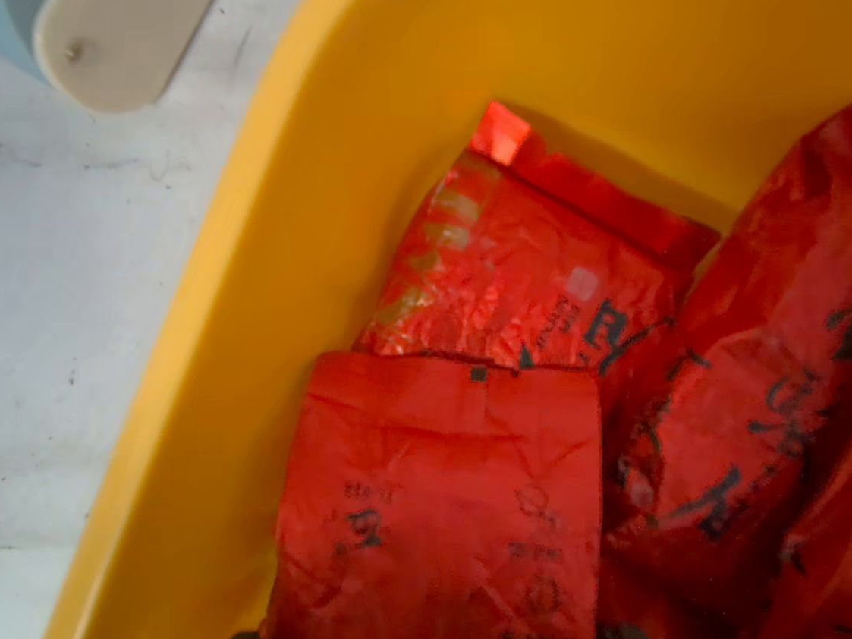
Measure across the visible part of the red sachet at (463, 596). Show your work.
Actual span ~ 5.3 cm
Endpoints: (274, 591), (595, 600)
Apparent span = sqrt((595 - 274)**2 + (600 - 591)**2) = 321 px
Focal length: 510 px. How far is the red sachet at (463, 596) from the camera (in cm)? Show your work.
Distance = focal length * actual span / apparent span = 510 * 5.3 / 321 = 8.4 cm
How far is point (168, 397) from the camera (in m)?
0.067
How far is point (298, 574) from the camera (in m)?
0.085
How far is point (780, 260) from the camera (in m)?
0.083
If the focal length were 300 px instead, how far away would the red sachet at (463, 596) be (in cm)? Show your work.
Distance = focal length * actual span / apparent span = 300 * 5.3 / 321 = 5.0 cm
